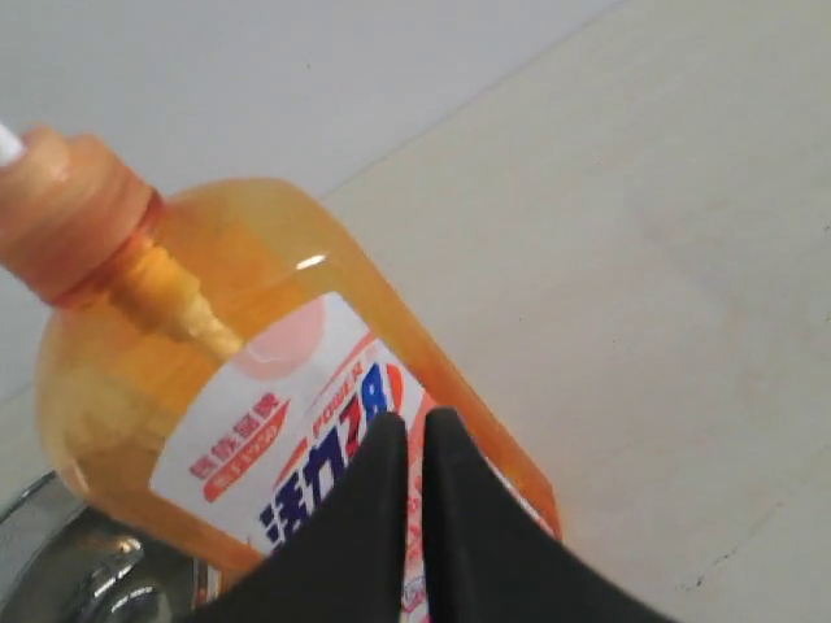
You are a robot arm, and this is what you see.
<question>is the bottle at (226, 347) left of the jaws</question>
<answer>Yep</answer>
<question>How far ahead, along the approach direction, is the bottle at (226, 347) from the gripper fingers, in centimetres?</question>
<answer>Roughly 2.9 centimetres</answer>
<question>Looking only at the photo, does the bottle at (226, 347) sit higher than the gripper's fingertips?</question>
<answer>Yep</answer>
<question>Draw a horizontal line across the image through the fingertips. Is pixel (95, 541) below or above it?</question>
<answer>Below</answer>
